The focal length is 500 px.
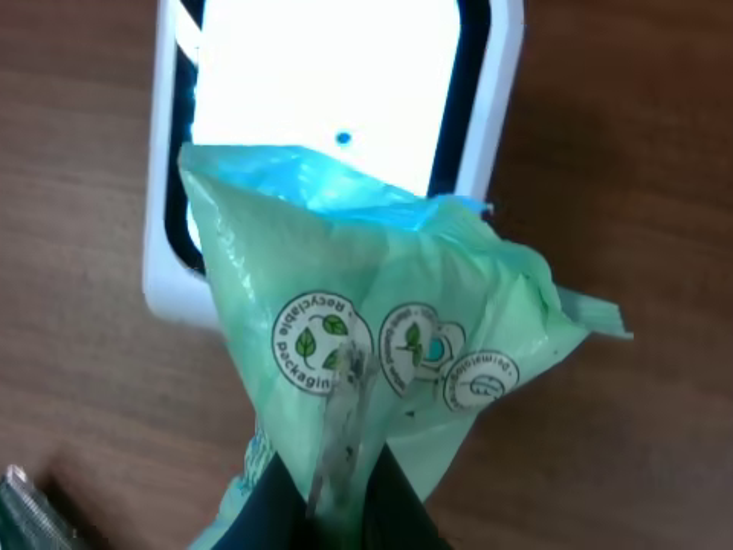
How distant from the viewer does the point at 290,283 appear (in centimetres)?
7.4

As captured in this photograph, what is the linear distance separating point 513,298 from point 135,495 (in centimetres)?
18.3

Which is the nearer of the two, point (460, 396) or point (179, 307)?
point (460, 396)

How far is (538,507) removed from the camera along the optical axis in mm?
188

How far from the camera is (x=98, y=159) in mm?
213

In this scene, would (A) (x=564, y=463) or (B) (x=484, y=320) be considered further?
(A) (x=564, y=463)

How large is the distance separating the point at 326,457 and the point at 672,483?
0.172m

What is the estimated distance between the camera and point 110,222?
0.209 meters

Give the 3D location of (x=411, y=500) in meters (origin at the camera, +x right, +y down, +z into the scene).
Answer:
(0.006, 0.030, 0.067)

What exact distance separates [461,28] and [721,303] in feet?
0.489

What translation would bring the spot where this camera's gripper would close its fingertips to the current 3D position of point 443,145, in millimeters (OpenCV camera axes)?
(25, -66, 28)

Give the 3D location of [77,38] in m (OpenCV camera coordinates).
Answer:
(-0.134, -0.109, 0.219)

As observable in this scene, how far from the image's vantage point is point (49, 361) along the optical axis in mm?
204

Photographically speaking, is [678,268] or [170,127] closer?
[170,127]

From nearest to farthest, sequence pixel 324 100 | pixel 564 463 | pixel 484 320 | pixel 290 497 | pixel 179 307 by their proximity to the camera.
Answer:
pixel 290 497 < pixel 484 320 < pixel 324 100 < pixel 179 307 < pixel 564 463

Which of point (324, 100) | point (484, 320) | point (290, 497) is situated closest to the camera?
point (290, 497)

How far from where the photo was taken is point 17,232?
211 mm

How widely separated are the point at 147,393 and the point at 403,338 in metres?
0.162

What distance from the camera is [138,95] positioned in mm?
214

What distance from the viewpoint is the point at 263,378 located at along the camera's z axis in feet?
0.239

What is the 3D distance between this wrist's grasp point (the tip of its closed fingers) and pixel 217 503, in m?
0.126

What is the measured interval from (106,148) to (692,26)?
249 mm

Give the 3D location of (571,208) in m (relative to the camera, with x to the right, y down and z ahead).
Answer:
(0.080, -0.026, 0.198)

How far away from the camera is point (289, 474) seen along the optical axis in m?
0.073

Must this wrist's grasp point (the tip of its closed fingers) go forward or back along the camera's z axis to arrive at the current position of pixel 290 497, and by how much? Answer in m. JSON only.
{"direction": "back", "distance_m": 0.027}

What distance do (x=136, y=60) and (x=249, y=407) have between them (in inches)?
6.37

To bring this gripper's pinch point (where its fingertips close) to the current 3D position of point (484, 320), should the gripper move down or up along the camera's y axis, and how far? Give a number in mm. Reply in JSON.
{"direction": "up", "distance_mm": 26}
